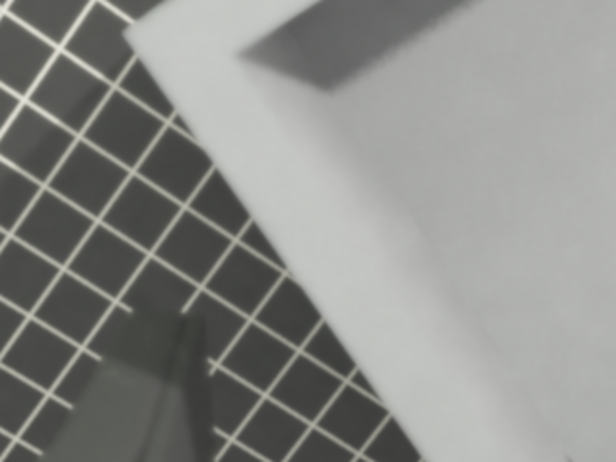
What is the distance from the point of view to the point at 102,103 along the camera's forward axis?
0.462ft

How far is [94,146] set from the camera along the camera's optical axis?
0.143 meters

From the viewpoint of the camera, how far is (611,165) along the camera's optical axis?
0.141 metres

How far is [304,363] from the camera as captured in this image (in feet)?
0.498

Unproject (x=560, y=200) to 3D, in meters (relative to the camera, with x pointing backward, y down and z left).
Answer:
(-0.143, -0.004, -0.034)

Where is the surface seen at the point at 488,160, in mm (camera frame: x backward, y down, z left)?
(-141, -9, -24)

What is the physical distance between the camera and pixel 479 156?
0.461 ft

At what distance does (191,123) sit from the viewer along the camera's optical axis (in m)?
0.073

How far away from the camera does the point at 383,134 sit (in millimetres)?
140

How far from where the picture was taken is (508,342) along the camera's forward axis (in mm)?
148

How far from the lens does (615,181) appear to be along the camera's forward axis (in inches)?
5.58
